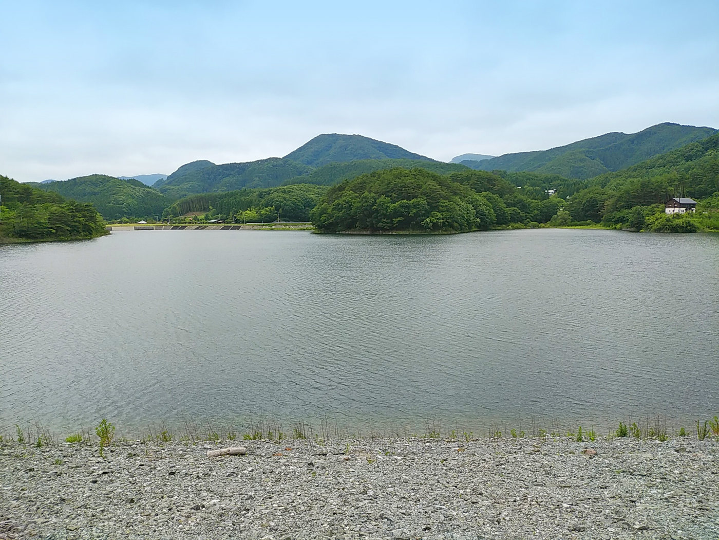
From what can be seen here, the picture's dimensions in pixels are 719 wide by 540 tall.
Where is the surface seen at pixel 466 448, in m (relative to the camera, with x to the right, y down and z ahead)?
(1.88, 3.13, 8.22)

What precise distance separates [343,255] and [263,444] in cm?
3919

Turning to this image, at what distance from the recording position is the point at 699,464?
7.07 metres

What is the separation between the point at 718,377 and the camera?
39.3 feet

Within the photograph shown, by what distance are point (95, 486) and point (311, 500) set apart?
3.21 metres

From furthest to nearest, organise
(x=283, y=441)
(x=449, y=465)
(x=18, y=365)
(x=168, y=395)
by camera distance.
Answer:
(x=18, y=365), (x=168, y=395), (x=283, y=441), (x=449, y=465)

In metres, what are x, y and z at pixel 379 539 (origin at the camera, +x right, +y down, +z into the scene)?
(0.22, 3.05, 5.30)

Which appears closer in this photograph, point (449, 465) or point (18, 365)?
point (449, 465)

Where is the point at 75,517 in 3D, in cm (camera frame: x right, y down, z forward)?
(-358, 312, 589)

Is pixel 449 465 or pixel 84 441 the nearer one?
pixel 449 465

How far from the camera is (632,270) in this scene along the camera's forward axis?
32188 mm

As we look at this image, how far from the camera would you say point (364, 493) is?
253 inches

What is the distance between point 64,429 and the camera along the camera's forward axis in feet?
32.4

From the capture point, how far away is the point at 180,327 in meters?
19.0

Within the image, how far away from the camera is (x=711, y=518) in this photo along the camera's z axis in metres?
5.53

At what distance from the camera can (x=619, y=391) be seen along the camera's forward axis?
37.2 ft

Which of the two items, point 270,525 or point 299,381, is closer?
point 270,525

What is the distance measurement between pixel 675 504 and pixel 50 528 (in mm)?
7720

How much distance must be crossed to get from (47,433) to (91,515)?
4.79 meters

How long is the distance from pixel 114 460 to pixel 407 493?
4910 millimetres

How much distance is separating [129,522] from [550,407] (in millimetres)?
8712

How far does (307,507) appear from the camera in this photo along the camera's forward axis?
19.8 ft

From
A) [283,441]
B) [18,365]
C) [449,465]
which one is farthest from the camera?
[18,365]
